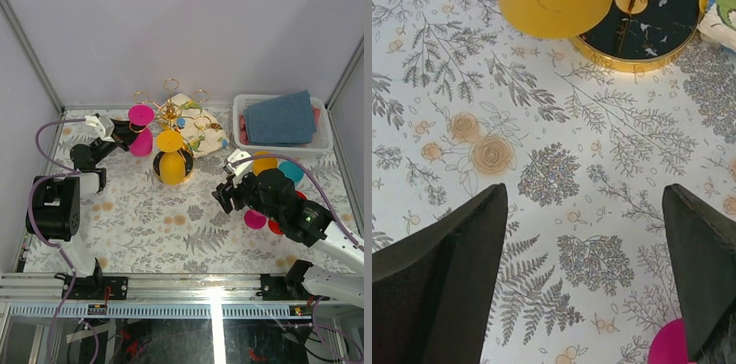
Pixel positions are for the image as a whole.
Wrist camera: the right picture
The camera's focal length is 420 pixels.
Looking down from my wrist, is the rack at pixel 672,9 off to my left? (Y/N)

N

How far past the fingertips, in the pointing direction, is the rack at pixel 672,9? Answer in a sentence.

Projected onto the approach axis, the distance from the fingertips to the rack at pixel 672,9 comes to 316 millimeters.

